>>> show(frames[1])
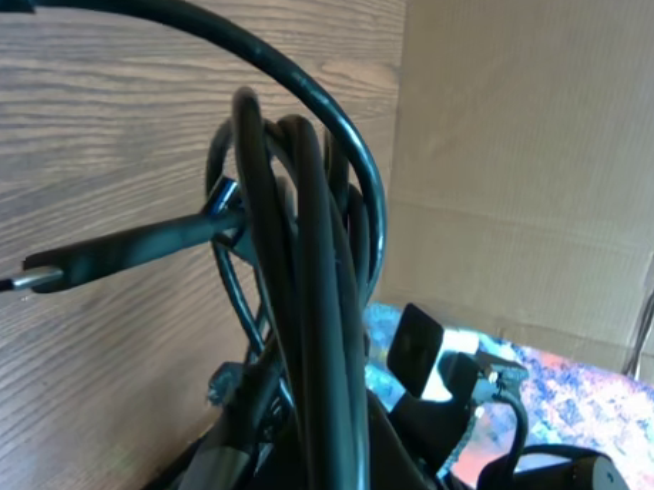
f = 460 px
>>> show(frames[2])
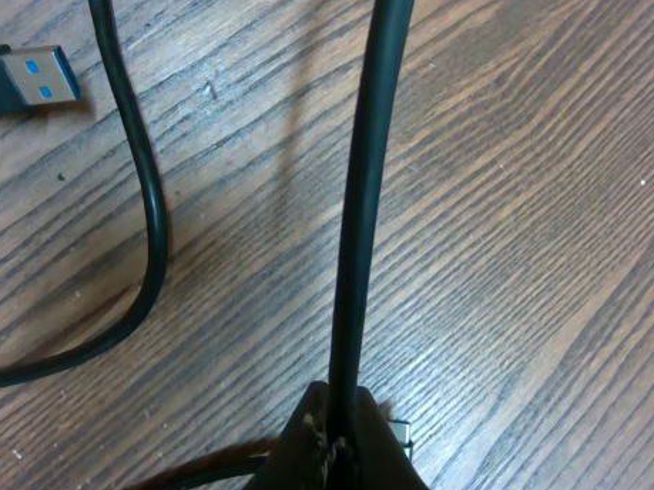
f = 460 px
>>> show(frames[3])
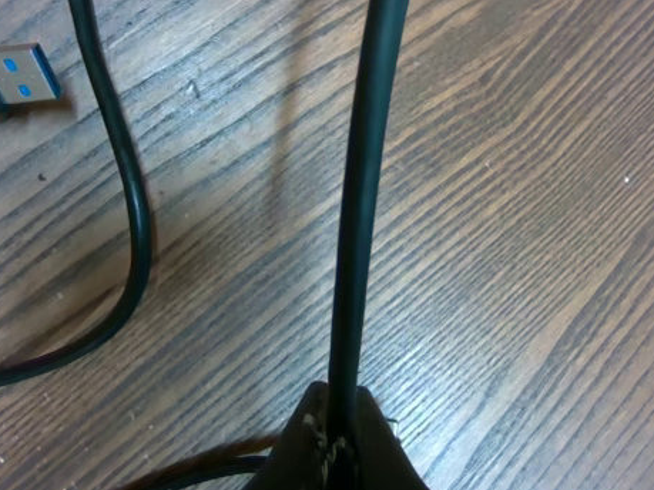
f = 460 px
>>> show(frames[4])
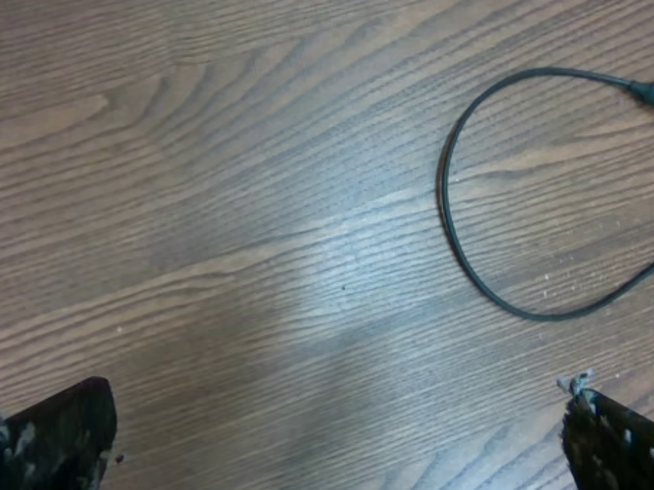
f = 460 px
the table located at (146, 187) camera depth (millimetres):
294
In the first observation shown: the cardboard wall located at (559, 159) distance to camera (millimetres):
667
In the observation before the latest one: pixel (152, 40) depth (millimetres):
131
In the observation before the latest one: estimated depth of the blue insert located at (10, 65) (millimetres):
109
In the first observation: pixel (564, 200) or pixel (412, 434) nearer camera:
pixel (412, 434)
